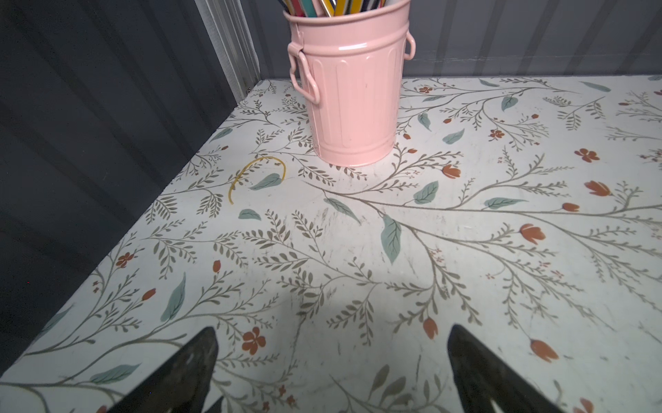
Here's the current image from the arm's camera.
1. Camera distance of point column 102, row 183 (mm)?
Approximately 243 mm
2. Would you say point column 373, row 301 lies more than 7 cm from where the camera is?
Yes
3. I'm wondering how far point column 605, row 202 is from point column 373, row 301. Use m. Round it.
Approximately 0.19 m
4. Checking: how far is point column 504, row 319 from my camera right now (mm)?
Approximately 136 mm
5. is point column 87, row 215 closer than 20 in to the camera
Yes
